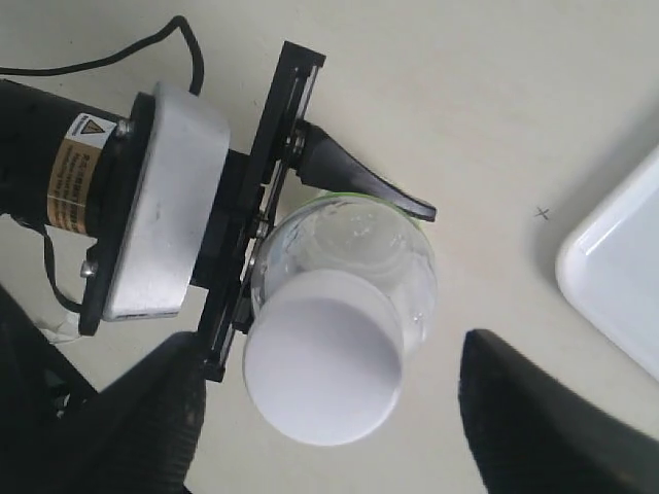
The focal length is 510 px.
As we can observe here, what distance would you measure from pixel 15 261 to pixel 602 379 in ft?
1.441

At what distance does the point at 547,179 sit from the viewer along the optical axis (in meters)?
0.324

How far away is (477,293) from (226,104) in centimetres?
22.3

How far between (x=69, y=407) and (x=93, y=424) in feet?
1.401

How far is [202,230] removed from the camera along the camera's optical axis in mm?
159

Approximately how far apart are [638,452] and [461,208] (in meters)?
0.274

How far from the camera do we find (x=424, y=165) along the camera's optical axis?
0.343m

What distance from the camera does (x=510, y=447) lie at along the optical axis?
3.67 inches

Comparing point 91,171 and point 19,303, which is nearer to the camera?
point 91,171

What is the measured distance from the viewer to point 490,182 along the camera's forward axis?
13.09 inches

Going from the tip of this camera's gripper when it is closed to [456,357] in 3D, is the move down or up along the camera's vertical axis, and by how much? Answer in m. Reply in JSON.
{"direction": "down", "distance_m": 0.052}

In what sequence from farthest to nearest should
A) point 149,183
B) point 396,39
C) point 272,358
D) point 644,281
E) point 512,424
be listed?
point 396,39 > point 644,281 > point 149,183 > point 272,358 > point 512,424

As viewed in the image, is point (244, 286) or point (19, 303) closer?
point (244, 286)

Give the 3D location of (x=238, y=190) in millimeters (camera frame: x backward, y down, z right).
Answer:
(-213, -15, -38)

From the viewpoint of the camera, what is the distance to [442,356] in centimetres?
33.8

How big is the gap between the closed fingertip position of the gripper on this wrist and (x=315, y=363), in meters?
0.005

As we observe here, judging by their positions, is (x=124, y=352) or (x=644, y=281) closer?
(x=644, y=281)

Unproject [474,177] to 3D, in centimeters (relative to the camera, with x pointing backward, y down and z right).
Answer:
(-33.5, -3.3, 9.6)

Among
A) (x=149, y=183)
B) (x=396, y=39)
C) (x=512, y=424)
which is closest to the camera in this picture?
(x=512, y=424)

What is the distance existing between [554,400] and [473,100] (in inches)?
11.04

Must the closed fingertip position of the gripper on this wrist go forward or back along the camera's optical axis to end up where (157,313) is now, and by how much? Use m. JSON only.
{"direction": "forward", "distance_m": 0.043}

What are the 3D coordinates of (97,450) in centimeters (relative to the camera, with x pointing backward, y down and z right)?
(-7.1, 3.1, -3.2)

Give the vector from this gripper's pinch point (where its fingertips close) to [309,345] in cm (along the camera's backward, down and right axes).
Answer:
(-0.2, -0.5, -0.6)

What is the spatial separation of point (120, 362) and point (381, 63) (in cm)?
29.7

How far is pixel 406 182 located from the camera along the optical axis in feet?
1.134

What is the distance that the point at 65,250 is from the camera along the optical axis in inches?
15.90

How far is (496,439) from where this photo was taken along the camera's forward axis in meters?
0.099
